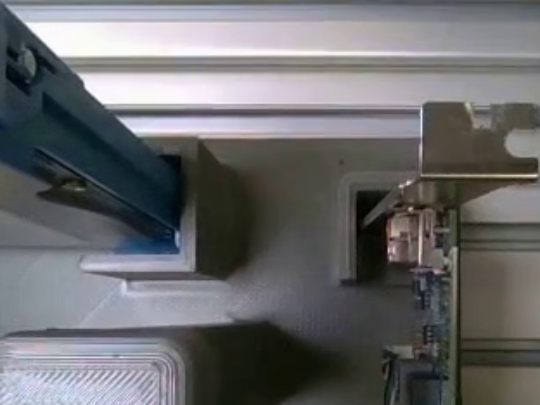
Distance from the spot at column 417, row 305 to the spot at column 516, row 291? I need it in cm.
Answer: 3.4
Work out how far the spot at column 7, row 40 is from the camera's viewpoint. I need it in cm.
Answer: 10.6
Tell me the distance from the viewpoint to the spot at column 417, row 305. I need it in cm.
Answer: 22.2
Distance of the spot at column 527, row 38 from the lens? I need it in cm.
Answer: 23.7
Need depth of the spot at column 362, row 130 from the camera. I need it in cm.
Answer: 23.8
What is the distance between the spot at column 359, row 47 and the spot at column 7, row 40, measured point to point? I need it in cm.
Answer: 15.7
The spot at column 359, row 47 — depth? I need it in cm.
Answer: 24.4
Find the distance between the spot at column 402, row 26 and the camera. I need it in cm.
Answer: 24.3
